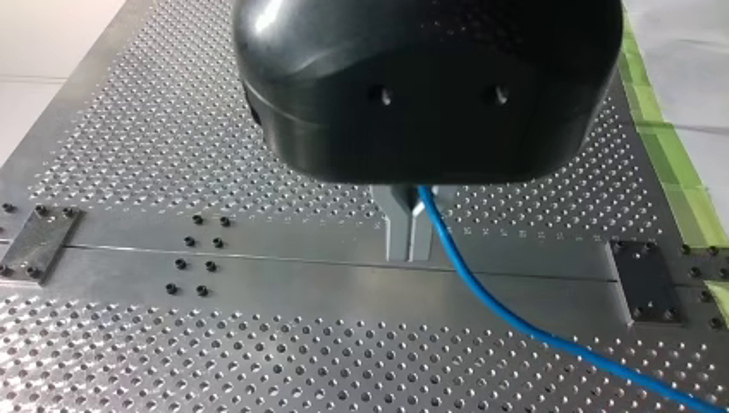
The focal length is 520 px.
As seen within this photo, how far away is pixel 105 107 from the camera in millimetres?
700

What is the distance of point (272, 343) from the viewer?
1.579ft

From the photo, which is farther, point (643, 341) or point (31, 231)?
point (31, 231)

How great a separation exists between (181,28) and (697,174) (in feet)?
2.516

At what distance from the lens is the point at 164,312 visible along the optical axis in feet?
1.640

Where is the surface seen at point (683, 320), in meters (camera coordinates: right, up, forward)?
(0.300, -0.094, 0.503)

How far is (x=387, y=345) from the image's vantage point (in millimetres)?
483

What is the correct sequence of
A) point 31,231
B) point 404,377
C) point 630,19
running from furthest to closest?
1. point 630,19
2. point 31,231
3. point 404,377

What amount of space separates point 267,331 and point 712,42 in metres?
0.860

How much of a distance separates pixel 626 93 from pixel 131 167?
0.669 m

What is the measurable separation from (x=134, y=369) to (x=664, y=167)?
2.062 ft

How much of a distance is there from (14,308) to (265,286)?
0.777 ft

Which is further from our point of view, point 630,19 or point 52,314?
point 630,19

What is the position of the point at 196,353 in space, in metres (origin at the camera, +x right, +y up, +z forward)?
(-0.157, -0.118, 0.473)

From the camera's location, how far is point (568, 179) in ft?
2.060

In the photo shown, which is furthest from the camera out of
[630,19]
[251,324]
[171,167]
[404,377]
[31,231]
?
[630,19]

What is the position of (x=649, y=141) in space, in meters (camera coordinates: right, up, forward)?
(0.358, 0.104, 0.675)

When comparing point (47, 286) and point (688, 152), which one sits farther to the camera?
point (688, 152)

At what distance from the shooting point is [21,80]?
6.051ft

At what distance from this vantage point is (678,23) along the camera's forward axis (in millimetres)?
890

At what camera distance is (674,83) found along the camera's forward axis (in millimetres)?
771

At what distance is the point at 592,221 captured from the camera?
587 mm

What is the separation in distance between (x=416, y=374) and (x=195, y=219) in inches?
11.56
